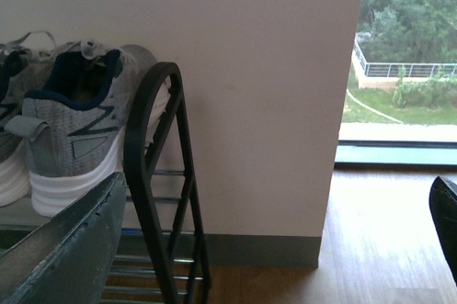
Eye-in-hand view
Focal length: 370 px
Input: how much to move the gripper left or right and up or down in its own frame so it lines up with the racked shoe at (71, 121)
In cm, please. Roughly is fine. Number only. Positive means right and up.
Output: (-14, -7)
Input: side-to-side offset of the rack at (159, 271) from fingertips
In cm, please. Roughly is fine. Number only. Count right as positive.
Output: -11
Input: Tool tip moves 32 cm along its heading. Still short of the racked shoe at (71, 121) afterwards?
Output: no
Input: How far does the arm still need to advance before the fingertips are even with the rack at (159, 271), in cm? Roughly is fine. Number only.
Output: 18
